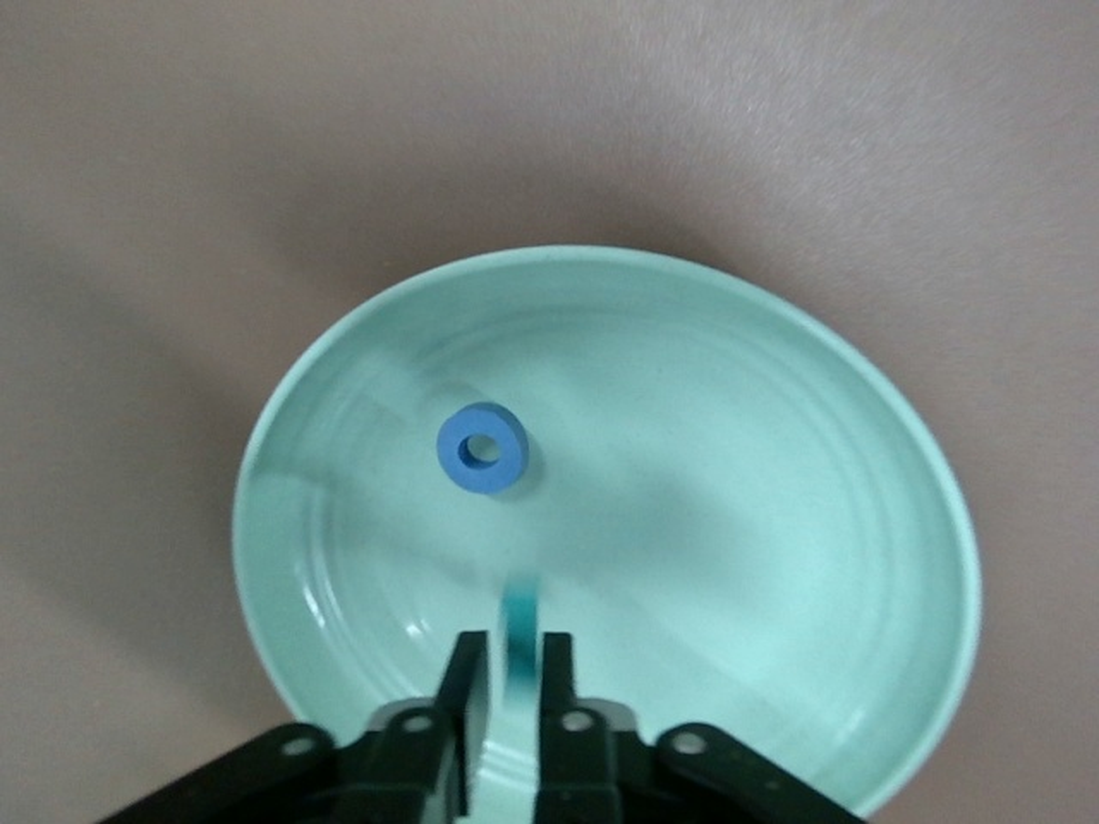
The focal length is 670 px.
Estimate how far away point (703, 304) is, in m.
0.156
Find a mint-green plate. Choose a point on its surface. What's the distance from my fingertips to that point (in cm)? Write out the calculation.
Where the fingertips would meet: pixel (513, 670), depth: about 16.4 cm
Mint-green plate: pixel (734, 510), depth: about 18.4 cm
Forward = object depth - fingertip depth = 18.4 - 16.4 = 2.0 cm
Right of the fingertips: about 6.0 cm
Down from the fingertips: about -3.7 cm
Distance = sqrt(forward^2 + right^2 + down^2) = sqrt(2.0^2 + 6.0^2 + (-3.7)^2) = 7.3 cm
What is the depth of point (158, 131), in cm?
17.7
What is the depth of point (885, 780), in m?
0.180
